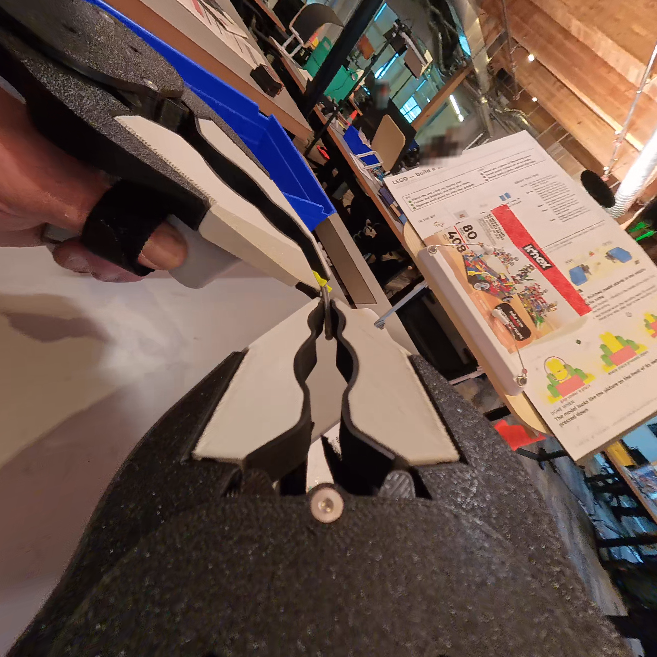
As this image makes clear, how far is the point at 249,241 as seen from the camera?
0.119 metres

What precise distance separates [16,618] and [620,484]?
20.678 ft

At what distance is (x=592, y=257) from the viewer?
0.388 meters

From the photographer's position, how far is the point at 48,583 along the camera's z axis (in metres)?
0.140

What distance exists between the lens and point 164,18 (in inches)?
18.57

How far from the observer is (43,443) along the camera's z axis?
164mm

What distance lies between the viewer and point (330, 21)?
7.617 feet

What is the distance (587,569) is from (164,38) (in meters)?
4.555

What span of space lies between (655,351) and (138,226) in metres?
0.546

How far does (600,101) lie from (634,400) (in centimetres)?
632.7

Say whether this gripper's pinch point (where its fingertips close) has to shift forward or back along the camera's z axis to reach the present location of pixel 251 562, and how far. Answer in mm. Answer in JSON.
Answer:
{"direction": "back", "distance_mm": 108}

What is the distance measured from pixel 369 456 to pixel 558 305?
0.409m

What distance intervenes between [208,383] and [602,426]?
42.9 centimetres

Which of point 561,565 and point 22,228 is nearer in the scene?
point 561,565

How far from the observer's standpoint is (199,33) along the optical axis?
0.554 metres

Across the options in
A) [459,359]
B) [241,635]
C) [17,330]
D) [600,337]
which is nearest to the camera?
[241,635]

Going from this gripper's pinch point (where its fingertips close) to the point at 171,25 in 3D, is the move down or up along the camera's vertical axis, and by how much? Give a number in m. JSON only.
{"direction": "up", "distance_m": 0.511}

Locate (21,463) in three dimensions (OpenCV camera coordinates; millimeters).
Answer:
(-172, 75, 154)

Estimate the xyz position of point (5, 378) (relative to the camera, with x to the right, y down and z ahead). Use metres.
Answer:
(-0.196, 0.031, 0.167)

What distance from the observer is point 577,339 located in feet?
1.146

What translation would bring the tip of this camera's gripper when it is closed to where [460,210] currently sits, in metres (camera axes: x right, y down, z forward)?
(0.195, -0.160, 0.256)

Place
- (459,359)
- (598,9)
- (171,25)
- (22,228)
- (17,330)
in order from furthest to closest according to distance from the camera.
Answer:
1. (598,9)
2. (459,359)
3. (171,25)
4. (17,330)
5. (22,228)

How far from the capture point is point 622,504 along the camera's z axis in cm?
421.4

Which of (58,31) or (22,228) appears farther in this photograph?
(22,228)

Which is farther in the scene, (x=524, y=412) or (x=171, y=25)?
(x=171, y=25)

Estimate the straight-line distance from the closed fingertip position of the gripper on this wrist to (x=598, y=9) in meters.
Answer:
5.694

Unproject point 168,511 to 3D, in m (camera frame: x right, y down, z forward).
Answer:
(-0.031, 0.036, 0.054)
